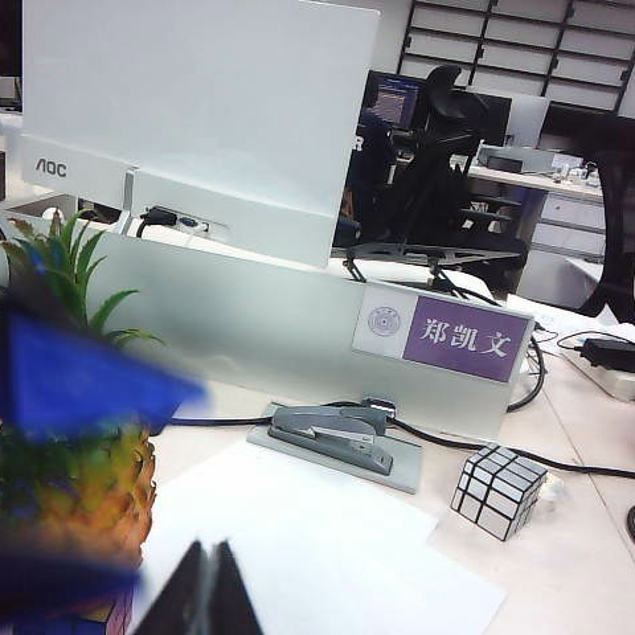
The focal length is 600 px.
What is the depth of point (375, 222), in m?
1.675
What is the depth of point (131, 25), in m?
0.822
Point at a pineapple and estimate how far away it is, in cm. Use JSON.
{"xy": [76, 496], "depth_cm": 31.0}
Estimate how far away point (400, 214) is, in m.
1.653
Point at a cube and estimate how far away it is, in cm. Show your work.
Position in the image: (496, 495)
Edges: (479, 526), (515, 453)
Span in pixels = √((515 − 479)² + (526 − 453)²) = 81 px
Physical span ≈ 7.8 cm
Depth = focal length × physical span / span in pixels = 600 × 7.8 / 81 = 57.8 cm
